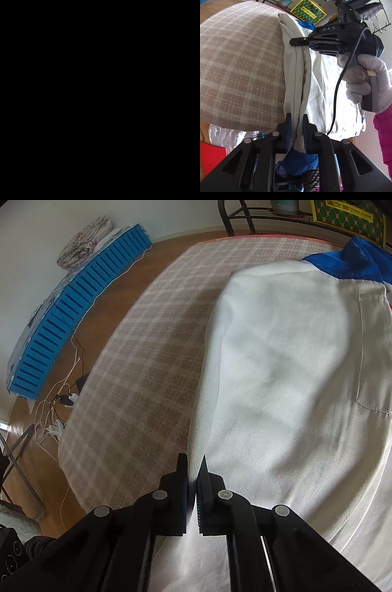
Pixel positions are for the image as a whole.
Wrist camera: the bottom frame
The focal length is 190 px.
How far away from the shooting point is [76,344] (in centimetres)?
109.1

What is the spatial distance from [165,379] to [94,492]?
0.592 ft

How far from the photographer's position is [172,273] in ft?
1.092

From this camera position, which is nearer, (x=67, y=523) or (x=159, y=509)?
(x=159, y=509)

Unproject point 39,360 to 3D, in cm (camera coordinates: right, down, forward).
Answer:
(-120.2, -30.6, 104.4)

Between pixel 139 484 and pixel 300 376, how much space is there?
0.630ft

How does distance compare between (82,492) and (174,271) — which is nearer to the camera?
(82,492)

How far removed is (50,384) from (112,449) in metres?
1.284

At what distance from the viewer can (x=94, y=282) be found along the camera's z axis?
1.191 m

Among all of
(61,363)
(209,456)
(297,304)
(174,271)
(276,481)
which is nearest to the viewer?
(276,481)

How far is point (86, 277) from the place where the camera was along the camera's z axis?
1107 millimetres

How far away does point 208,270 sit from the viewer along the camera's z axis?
0.279 m

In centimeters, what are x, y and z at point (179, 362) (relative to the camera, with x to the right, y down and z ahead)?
(-2.0, -4.1, 22.0)

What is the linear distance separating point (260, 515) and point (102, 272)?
181.3cm

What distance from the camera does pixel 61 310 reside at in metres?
1.054

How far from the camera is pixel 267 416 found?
5.37 inches

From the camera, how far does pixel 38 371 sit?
3.477 feet

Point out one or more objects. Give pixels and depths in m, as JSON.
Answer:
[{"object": "blue slatted panel", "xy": [71, 311], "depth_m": 1.132}, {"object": "garment", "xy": [292, 381], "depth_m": 0.138}, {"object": "bare plaid table", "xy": [141, 350], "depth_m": 0.265}]
